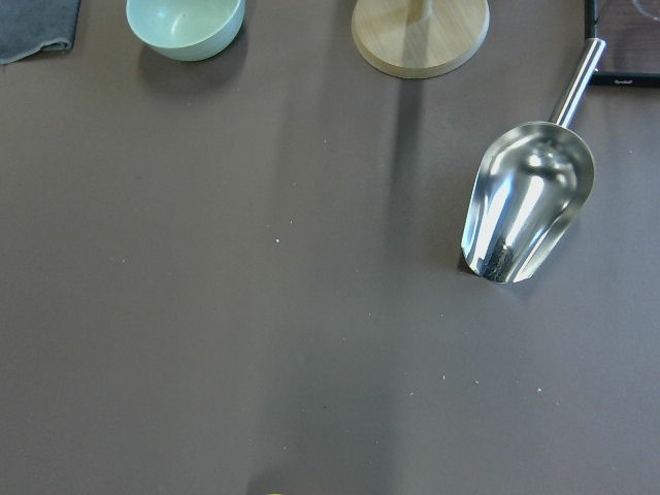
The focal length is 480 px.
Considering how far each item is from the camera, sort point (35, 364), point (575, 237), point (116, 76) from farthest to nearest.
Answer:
point (116, 76), point (35, 364), point (575, 237)

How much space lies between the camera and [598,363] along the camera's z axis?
40.8cm

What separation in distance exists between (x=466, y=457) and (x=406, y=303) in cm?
13.9

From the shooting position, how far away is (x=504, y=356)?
1.381 feet

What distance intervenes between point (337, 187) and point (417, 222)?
0.089m

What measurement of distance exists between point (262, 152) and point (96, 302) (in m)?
0.233

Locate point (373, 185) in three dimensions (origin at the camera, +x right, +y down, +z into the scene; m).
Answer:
(0.043, -0.062, 0.485)

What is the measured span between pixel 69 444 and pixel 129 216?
23.3 cm

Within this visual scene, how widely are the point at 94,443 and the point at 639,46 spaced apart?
0.655 metres

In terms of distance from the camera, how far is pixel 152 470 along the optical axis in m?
0.436

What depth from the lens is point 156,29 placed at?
0.553 meters

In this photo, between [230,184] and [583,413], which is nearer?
[583,413]

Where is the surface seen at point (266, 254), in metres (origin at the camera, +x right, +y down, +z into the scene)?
(-0.065, 0.008, 0.480)

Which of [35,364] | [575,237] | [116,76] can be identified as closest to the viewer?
[575,237]

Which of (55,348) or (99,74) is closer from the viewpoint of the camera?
(55,348)

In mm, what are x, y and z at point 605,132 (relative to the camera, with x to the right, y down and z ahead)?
(268, -111, 464)

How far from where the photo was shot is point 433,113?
19.57 inches

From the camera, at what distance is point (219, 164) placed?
1.694ft

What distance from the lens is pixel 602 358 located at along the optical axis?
0.409 metres

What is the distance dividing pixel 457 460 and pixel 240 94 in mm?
431

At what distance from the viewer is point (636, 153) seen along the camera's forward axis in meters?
0.454

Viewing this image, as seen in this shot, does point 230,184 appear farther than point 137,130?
No

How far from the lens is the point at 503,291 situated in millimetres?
437
